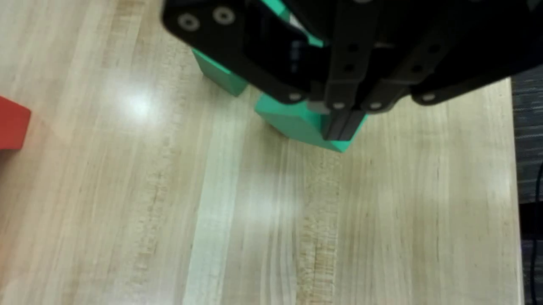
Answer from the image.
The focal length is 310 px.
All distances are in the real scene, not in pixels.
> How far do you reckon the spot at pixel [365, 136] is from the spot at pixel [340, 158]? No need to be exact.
~26 mm
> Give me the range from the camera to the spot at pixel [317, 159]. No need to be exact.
~234 mm
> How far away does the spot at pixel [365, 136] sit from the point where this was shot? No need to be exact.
~234 mm
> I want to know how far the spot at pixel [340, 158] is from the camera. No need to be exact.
~232 mm
